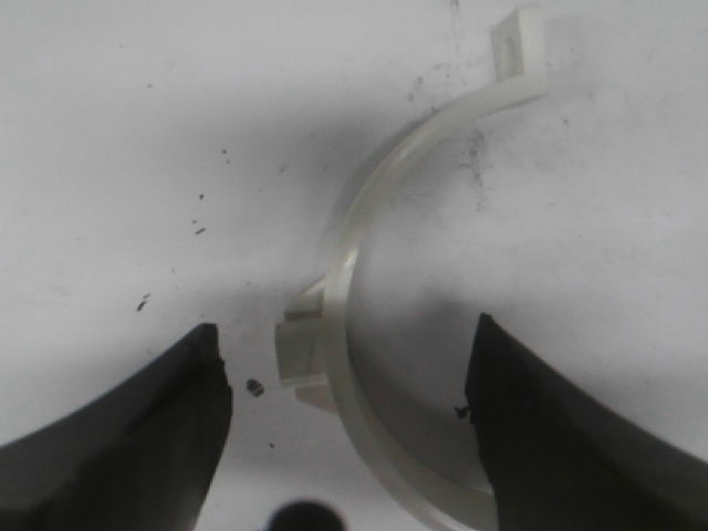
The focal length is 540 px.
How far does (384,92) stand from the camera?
148 millimetres

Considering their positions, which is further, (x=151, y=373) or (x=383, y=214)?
(x=383, y=214)

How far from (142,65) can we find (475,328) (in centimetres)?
11.6

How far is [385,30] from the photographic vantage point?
147mm

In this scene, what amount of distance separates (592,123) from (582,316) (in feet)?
0.177

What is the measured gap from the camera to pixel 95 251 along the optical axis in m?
0.150

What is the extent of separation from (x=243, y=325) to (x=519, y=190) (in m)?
0.086

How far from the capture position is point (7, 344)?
0.497 ft

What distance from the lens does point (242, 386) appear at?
0.154 m

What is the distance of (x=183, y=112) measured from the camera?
14.8cm

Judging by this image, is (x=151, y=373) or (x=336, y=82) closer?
(x=151, y=373)

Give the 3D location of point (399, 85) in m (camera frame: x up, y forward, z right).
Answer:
(0.042, 0.148, 0.012)

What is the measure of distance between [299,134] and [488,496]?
0.116 metres

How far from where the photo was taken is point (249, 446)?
0.155 meters

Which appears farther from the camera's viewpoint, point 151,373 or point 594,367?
point 594,367

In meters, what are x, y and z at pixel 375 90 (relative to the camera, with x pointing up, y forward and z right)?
(0.041, 0.148, 0.006)

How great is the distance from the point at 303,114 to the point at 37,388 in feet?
0.349

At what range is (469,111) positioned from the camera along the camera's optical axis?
147mm

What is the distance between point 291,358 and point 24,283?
78 mm

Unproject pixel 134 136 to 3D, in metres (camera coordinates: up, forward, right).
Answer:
(0.028, 0.148, -0.060)

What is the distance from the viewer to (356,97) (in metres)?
0.148
